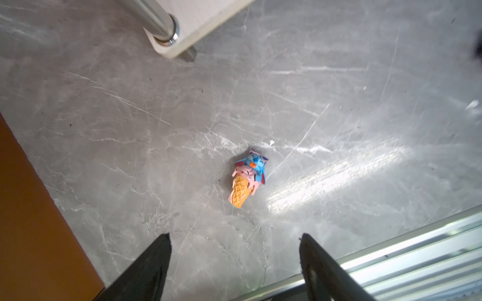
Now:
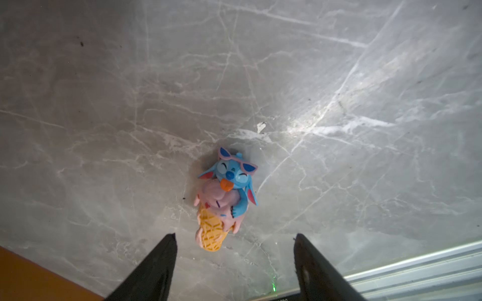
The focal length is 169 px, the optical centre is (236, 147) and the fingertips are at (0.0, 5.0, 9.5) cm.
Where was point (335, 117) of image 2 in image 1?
[306, 143]
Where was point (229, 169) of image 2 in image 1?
[255, 157]
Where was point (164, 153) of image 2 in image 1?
[218, 148]
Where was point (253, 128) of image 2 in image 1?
[268, 142]
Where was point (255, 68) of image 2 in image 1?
[273, 115]
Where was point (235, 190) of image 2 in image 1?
[256, 172]
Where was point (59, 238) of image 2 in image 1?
[111, 203]
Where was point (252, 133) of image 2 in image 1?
[267, 145]
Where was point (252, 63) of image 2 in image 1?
[272, 113]
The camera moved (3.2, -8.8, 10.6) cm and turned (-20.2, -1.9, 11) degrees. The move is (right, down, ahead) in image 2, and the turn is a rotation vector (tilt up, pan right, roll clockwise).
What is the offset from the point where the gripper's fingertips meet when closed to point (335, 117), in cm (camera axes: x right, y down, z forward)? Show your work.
Match in image 1: (306, 143)
Lens distortion: small
Corrected for the turn = (306, 143) rotated by (20.2, 1.9, -11) degrees = (311, 64)
Disparity in y = 64 - 117 = -53 px
Pixels from centre = 64 - 147 = -83 px
Depth = (focal length × move down - pixels from centre × move ahead) / disparity = (169 × (-8.8) - (-83) × 10.6) / (-53) = (-1487.2 - (-879.8)) / (-53) = -607.4 / (-53) = 11.5 cm
Right of the camera ≈ 6.8 cm
Down from the camera ≈ -1.9 cm
Offset = (right, down, depth) - fingertips = (6.8, -1.9, 11.5) - (0.0, 5.0, 9.5) = (6.8, -6.9, 2.0) cm
Would closing now pinch that exact spot? no
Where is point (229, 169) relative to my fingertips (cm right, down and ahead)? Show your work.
Match in image 1: (255, 157)
Lens distortion: small
Corrected for the turn = (255, 157) rotated by (20.2, 1.9, -11) degrees = (257, 92)
Disparity in y = 92 - 169 = -77 px
Pixels from centre = 92 - 147 = -55 px
Depth = (focal length × move down - pixels from centre × move ahead) / disparity = (169 × (-8.8) - (-55) × 10.6) / (-77) = (-1487.2 - (-583)) / (-77) = -904.2 / (-77) = 11.7 cm
Right of the camera = (x - centre x) × depth / focal length = (229 - 236) × 11.7 / 169 = -0.5 cm
Down from the camera = (y - centre y) × depth / focal length = (169 - 147) × 11.7 / 169 = 1.5 cm
Offset = (right, down, depth) - fingertips = (-0.5, 1.5, 11.7) - (0.0, 5.0, 9.5) = (-0.5, -3.5, 2.2) cm
Would closing now pinch that exact spot? no
